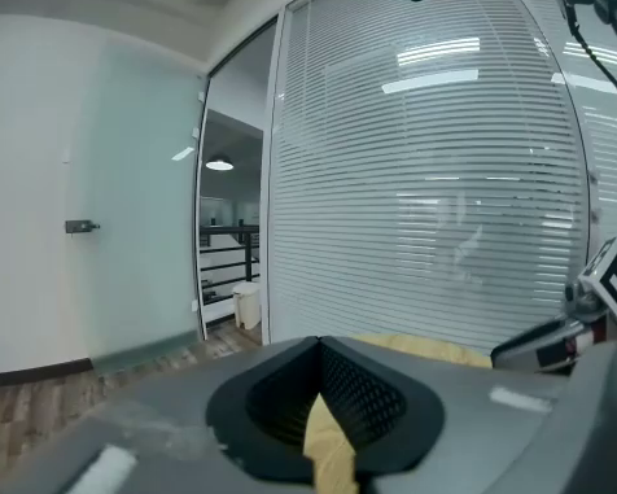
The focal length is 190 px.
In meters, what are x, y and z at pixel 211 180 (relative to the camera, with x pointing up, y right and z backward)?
(0.658, -0.976, -1.786)

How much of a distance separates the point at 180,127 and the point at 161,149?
0.243 metres

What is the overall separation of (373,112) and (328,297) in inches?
26.21

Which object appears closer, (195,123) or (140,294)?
(140,294)

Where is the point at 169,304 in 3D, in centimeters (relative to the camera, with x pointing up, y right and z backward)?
(-45.3, -106.8, -130.4)

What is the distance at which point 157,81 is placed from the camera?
95.3 cm

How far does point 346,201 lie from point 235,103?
6.174 feet

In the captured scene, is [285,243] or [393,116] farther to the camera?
[285,243]

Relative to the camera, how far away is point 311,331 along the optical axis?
764 millimetres

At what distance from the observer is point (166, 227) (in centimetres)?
124.8

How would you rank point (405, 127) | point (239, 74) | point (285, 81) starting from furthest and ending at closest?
point (239, 74)
point (285, 81)
point (405, 127)

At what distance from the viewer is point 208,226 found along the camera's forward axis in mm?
1740

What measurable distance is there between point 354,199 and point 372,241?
15.2 cm

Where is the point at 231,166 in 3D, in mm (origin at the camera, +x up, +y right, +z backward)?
(863, -838, -1929)

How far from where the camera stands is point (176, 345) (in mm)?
1353

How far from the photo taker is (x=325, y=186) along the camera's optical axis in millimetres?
674

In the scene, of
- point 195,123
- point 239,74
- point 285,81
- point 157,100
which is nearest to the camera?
point 285,81

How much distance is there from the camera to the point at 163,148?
113.4cm

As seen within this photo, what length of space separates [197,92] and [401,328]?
6.766 feet

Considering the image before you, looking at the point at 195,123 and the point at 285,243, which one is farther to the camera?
the point at 195,123

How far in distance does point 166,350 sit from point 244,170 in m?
1.936

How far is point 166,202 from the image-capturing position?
1.225 meters

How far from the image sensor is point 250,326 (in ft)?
5.930
